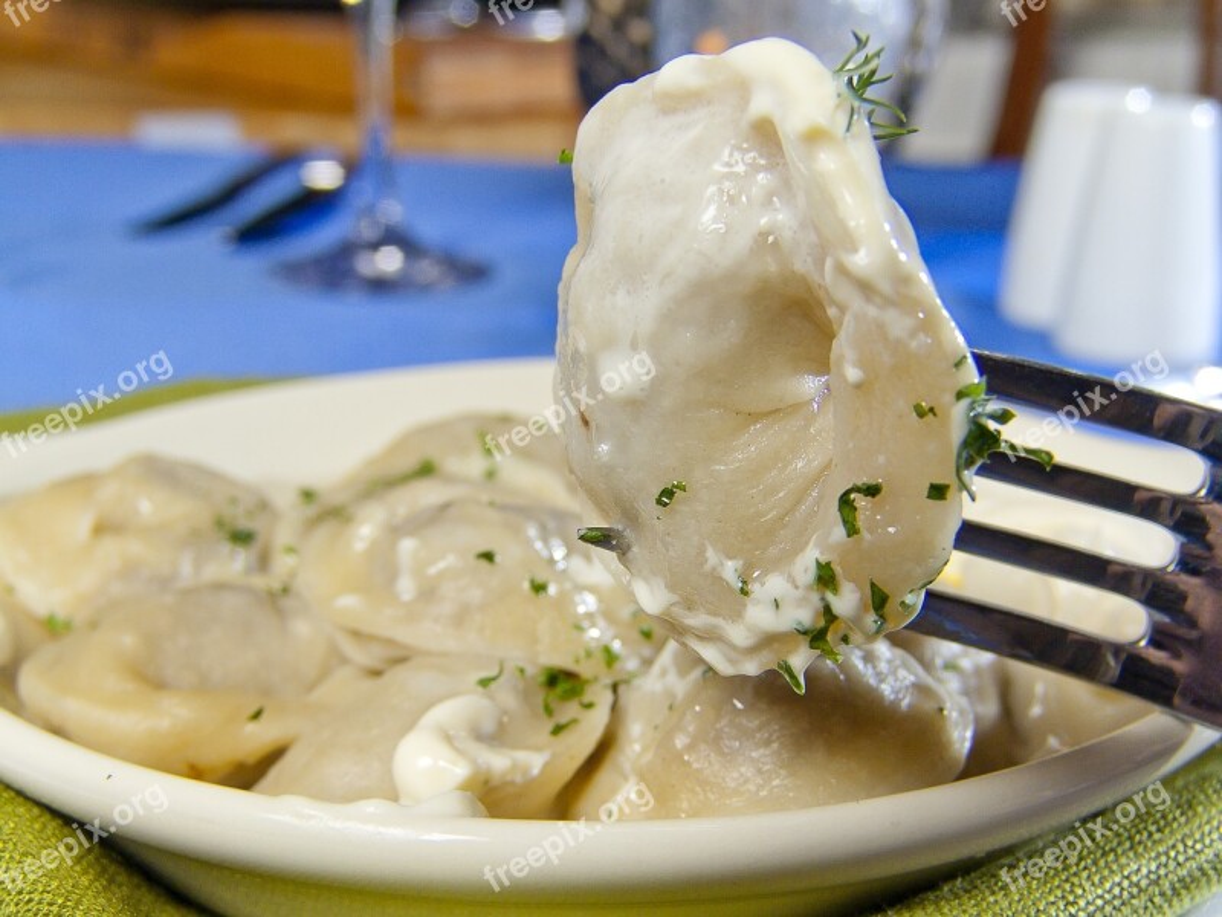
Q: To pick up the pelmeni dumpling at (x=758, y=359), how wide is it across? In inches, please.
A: 1.3in or so.
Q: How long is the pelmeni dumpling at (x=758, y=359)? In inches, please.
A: About 1.9in.
